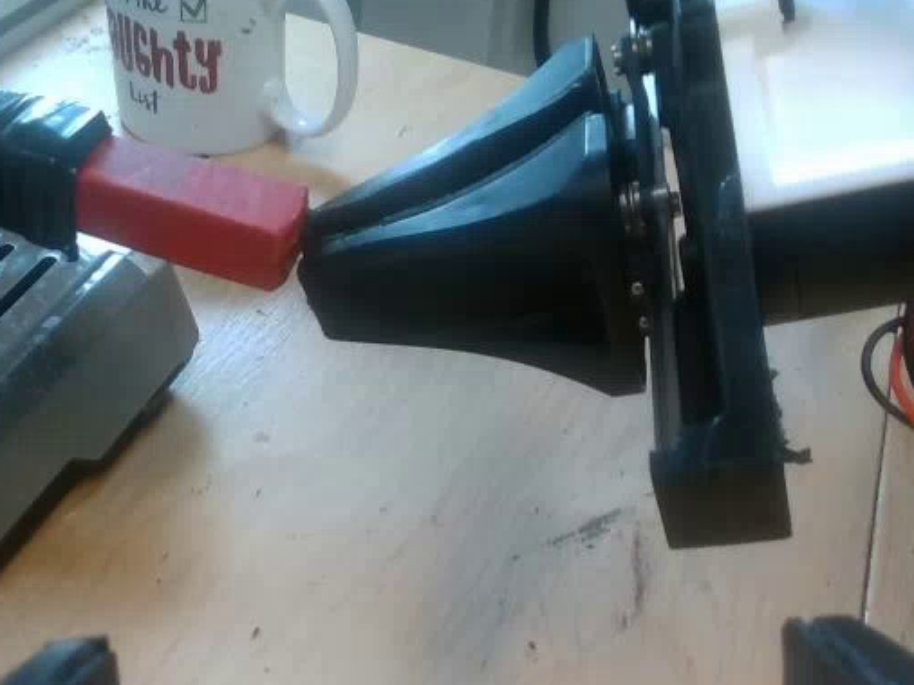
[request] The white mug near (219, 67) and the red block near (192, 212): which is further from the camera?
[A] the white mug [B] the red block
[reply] [A]
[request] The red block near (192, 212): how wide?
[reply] 0.022 m
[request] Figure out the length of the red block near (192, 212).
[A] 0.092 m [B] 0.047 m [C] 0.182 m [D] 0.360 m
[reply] [B]
